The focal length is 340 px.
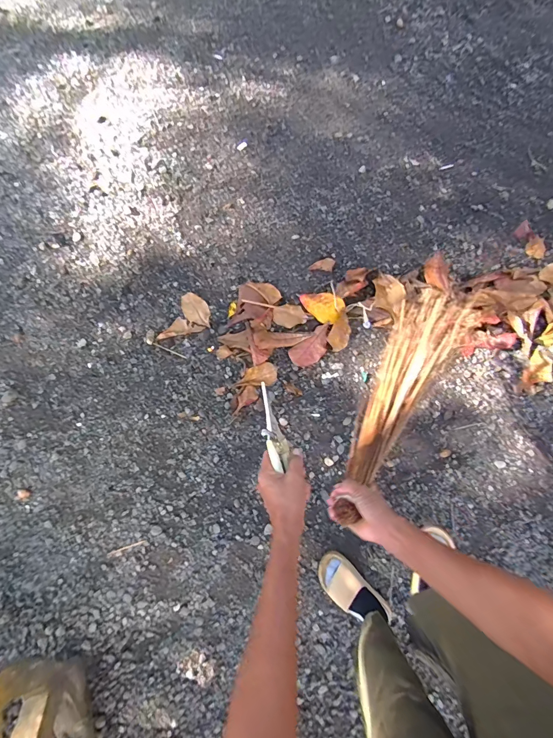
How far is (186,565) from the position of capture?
3.568ft

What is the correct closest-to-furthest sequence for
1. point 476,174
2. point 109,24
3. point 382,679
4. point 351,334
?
1. point 382,679
2. point 351,334
3. point 476,174
4. point 109,24

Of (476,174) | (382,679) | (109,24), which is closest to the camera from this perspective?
(382,679)

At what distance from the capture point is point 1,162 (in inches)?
56.37

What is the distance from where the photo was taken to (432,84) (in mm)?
1541

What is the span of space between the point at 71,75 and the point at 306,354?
5.526 ft

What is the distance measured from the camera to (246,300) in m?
1.248

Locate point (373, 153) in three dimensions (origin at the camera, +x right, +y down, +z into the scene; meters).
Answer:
(0.409, -0.909, 1.450)

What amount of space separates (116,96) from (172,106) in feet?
0.870

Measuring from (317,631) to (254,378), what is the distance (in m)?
0.804

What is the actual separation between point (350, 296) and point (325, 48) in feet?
4.307

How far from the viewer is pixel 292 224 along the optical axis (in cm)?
134.9

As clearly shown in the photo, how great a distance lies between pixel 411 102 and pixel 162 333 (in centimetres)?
147.6

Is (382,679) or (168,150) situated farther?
(168,150)

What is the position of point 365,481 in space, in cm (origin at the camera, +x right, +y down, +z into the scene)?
(15.5, 19.6, 59.6)

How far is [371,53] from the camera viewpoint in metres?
1.616

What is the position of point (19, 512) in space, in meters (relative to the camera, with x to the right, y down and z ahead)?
(-0.839, 0.467, 1.121)

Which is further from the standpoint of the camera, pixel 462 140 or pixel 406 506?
pixel 462 140

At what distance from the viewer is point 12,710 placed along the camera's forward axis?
989 millimetres

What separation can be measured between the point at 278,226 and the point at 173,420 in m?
0.837

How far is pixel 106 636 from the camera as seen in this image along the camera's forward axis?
1037 mm

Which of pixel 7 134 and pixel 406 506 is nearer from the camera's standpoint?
pixel 406 506

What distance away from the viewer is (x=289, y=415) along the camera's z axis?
1185 millimetres
